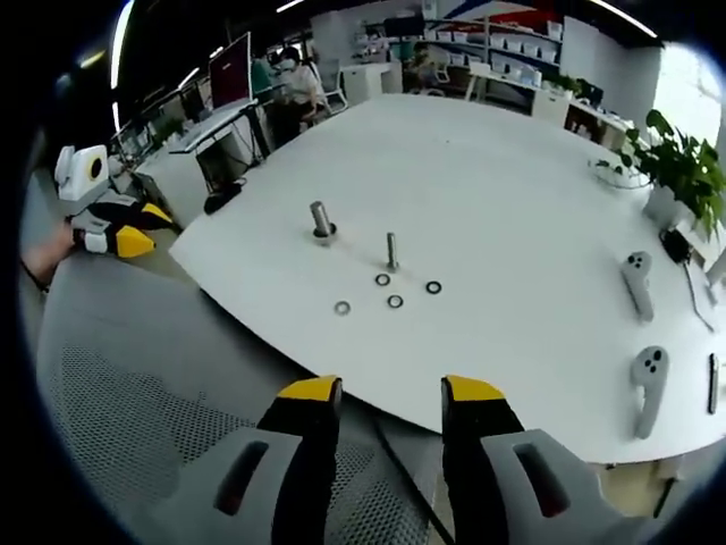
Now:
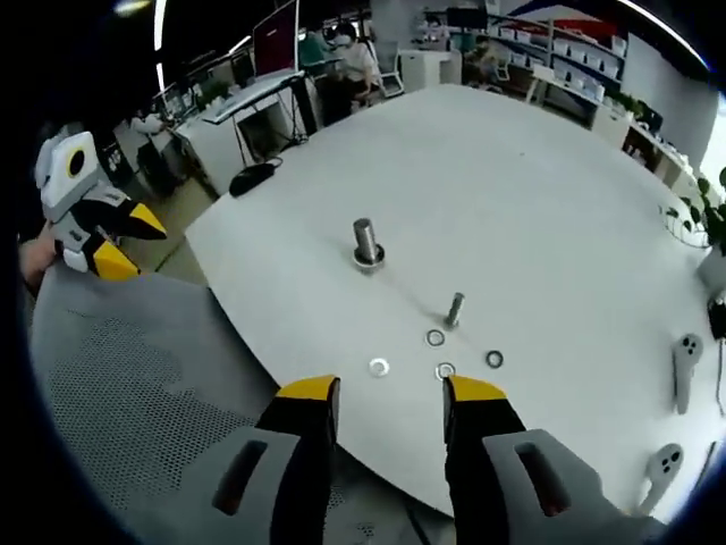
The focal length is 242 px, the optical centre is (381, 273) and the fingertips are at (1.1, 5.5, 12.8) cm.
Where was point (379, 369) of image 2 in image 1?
[342, 310]
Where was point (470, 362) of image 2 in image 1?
[414, 293]
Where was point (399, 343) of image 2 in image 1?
[355, 288]
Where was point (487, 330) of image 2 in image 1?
[426, 267]
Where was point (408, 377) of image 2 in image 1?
[367, 311]
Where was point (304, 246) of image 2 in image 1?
[273, 236]
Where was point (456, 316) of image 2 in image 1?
[394, 256]
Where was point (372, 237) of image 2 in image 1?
[325, 216]
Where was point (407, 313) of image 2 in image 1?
[359, 267]
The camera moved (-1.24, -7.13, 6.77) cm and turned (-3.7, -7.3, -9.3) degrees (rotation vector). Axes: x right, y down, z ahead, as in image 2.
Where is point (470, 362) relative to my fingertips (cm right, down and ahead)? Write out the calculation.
Match in image 1: (414, 293)
Lens distortion: too large to triangulate
Estimated depth: about 20.7 cm
Right of the camera: about 8.4 cm
Down from the camera: about 8.4 cm
Offset = (right, down, depth) - fingertips = (8.4, 8.4, 20.7) - (1.1, 5.5, 12.8) = (7.3, 2.9, 7.9) cm
Is that point where the fingertips would close? no
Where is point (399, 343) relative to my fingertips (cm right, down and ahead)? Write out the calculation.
Match in image 1: (355, 288)
Lens distortion: small
Corrected for the turn = (355, 288) rotated by (3.7, 7.3, 9.3) degrees = (385, 270)
Shift in y = 270 - 343 = -73 px
Pixels from centre = 270 - 273 = -3 px
Depth = (focal length * move down - pixels from centre * move ahead) / shift = (242 * (-7.13) - (-3) * 6.77) / (-73) = (-1725.46 - (-20.31)) / (-73) = -1705.15 / (-73) = 23.4 cm
Right of the camera = (x - centre x) * depth / focal length = (399 - 381) * 23.4 / 242 = 1.7 cm
Down from the camera = (y - centre y) * depth / focal length = (343 - 273) * 23.4 / 242 = 6.8 cm
Offset = (right, down, depth) - fingertips = (1.7, 6.8, 23.4) - (1.1, 5.5, 12.8) = (0.6, 1.3, 10.6) cm
Is that point where the fingertips would close? no
